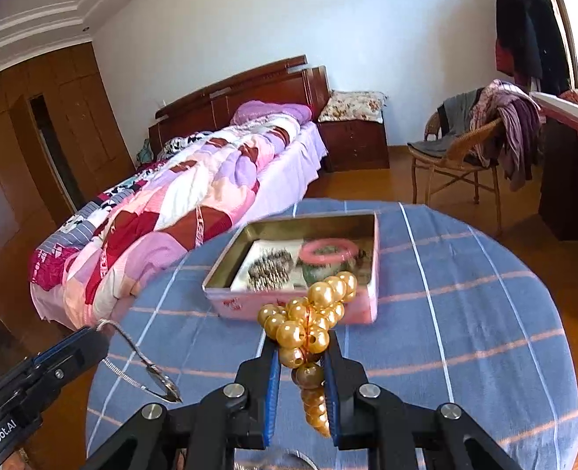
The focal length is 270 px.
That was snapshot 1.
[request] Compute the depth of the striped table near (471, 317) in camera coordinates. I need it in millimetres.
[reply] About 213 mm.
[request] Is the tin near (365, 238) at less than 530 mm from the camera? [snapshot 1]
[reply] Yes.
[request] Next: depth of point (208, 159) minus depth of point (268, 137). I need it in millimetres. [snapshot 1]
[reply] About -351 mm.
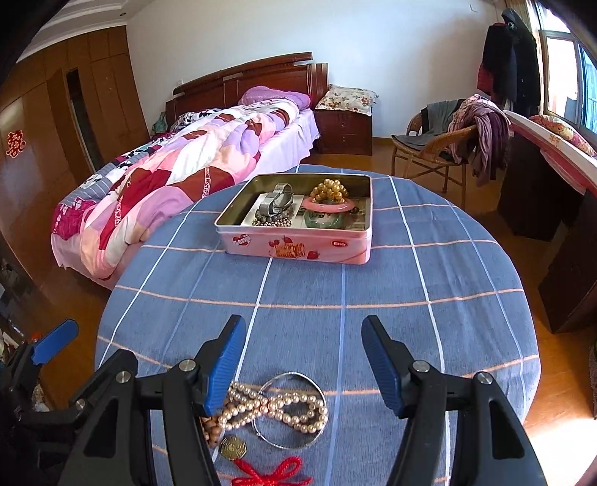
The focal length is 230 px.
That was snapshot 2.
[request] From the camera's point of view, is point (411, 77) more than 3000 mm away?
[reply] No.
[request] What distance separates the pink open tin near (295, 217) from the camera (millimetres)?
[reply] About 352 mm.
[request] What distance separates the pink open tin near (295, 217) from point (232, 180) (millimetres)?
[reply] About 524 mm.
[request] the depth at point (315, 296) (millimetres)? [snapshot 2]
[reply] About 242 mm.
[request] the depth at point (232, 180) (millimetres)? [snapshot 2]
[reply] About 784 mm.
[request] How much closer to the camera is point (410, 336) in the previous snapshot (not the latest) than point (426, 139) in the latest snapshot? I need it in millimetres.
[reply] 872 mm.
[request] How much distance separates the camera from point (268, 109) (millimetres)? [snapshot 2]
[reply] About 1437 mm.
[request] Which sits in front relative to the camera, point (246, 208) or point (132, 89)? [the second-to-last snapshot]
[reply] Point (246, 208).
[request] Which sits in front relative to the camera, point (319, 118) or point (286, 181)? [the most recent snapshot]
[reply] Point (286, 181).
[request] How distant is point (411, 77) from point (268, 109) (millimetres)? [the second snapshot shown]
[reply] About 1484 mm.
